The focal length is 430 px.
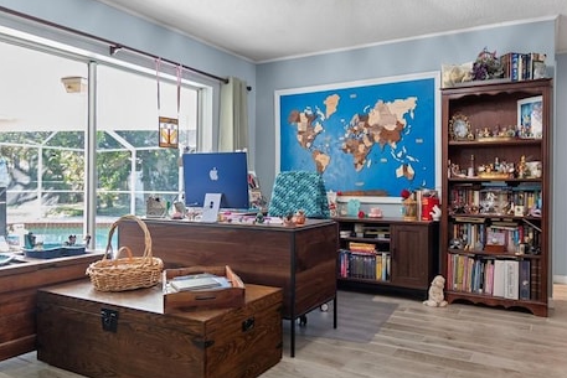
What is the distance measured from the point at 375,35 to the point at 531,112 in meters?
1.69

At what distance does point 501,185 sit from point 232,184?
252 cm

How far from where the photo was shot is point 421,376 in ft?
7.76

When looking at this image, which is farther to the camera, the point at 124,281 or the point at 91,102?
the point at 91,102

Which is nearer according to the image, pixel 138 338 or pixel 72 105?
pixel 138 338

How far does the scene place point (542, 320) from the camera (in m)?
3.32

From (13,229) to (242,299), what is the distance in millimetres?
2086

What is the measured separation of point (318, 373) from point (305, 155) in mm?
2963

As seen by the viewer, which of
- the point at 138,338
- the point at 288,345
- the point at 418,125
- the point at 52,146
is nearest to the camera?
the point at 138,338

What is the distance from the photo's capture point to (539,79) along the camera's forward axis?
3.36 m

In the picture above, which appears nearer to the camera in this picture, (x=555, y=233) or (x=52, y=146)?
(x=52, y=146)

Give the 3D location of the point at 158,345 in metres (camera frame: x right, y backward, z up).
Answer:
(-0.60, -2.15, -0.75)

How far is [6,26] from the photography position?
3.05 m

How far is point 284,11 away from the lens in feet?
12.4

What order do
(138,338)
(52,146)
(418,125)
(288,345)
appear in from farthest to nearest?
(418,125) → (52,146) → (288,345) → (138,338)

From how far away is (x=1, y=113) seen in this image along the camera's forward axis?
3.28m

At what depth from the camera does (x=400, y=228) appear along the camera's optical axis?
13.2ft

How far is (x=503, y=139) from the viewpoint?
3607mm

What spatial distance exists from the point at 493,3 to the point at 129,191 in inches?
141

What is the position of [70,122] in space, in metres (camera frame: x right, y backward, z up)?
(-1.74, -3.69, 0.55)

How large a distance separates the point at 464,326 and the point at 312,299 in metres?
1.28

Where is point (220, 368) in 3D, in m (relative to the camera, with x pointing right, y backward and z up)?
(-0.30, -2.12, -0.86)

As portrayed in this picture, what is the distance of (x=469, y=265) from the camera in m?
3.73
